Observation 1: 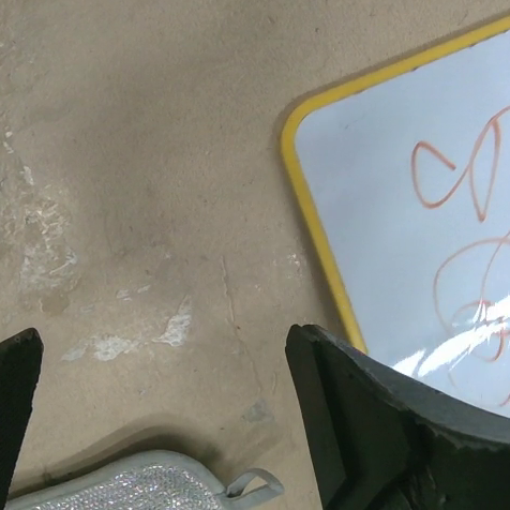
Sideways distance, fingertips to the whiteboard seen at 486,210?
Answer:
Right by 6.0 in.
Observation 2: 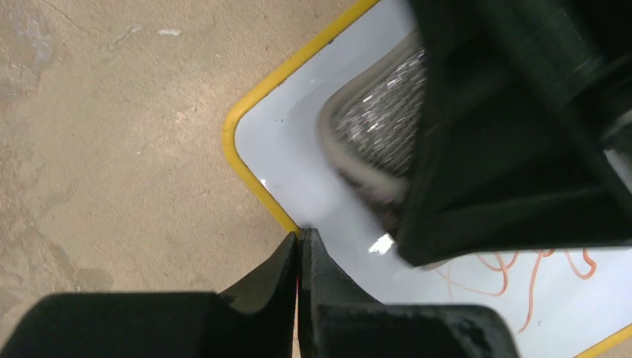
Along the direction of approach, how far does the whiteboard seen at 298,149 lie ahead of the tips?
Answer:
About 1.0 in.
